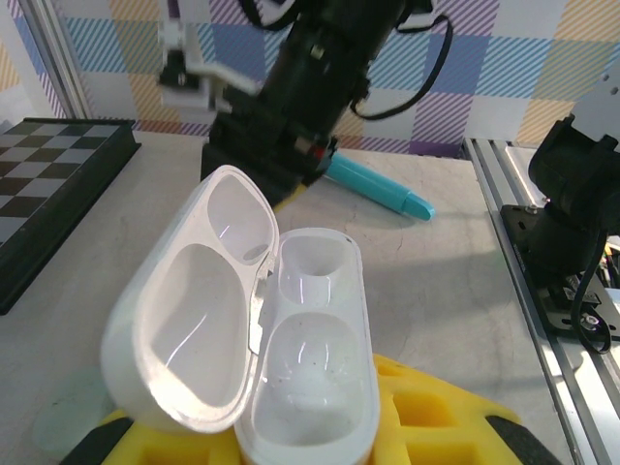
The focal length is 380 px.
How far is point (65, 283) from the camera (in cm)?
38.7
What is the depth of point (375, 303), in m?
0.370
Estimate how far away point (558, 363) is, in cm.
32.0
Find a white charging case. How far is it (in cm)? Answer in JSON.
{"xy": [237, 326], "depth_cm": 6.2}
